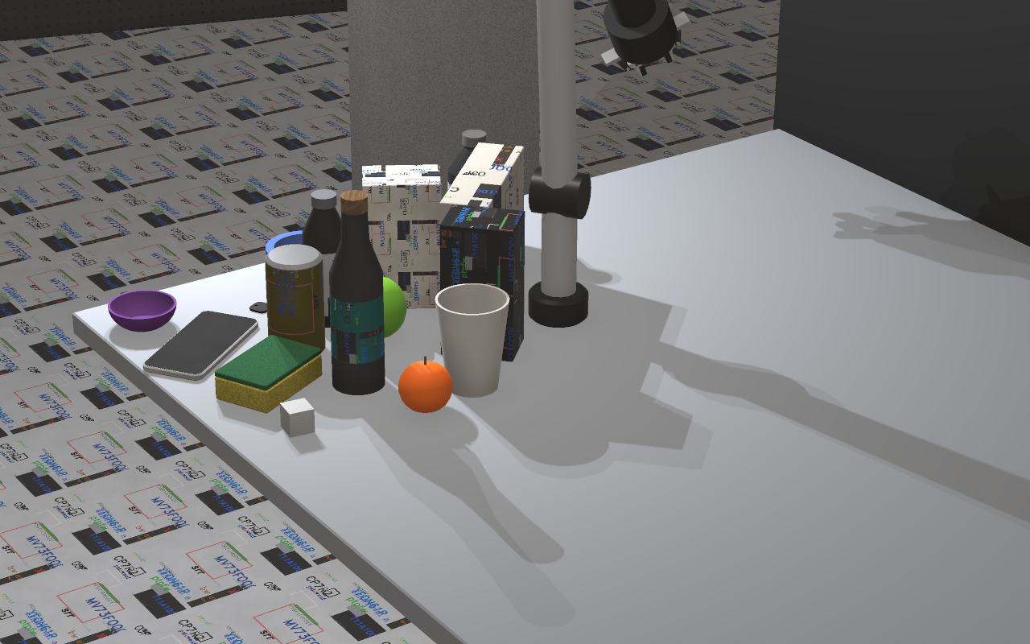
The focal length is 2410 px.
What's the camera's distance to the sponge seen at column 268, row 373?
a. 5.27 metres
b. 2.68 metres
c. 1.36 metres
b

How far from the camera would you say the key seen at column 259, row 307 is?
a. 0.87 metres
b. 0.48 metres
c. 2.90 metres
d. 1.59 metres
c

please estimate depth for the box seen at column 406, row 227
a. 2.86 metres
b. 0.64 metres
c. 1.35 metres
a

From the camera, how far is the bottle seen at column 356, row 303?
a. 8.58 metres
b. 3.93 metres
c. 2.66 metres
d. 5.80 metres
c

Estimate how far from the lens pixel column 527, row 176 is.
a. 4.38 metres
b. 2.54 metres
a

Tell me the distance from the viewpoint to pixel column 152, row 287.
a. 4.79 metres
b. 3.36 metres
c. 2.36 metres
a

